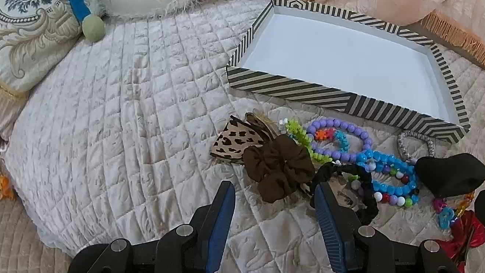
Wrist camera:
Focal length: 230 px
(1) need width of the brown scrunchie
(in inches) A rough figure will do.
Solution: 2
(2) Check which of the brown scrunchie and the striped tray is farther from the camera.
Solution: striped tray
